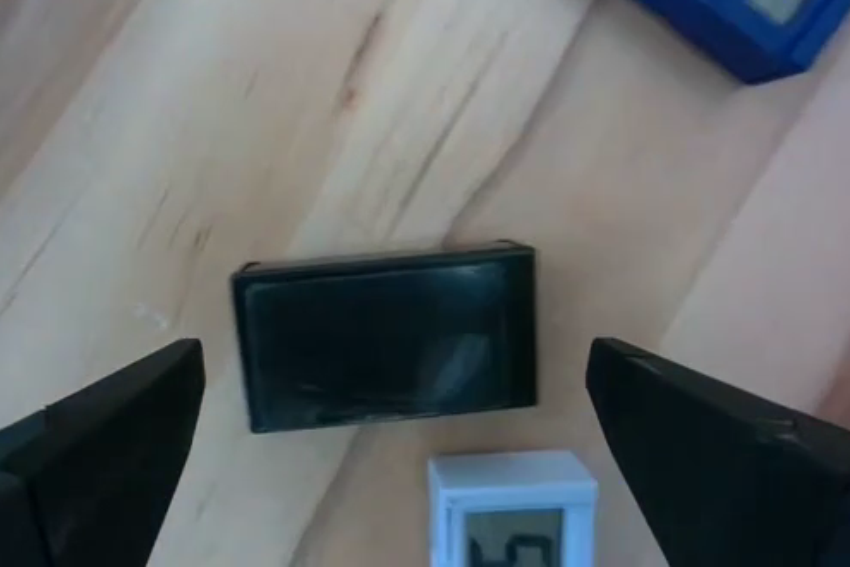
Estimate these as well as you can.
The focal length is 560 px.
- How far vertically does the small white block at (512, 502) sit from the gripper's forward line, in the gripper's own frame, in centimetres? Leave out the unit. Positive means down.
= +3.2
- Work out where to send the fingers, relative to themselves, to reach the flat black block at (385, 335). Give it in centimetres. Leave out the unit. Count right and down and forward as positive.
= [-0.3, -0.4, +0.2]
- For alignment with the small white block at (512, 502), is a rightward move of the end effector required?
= yes
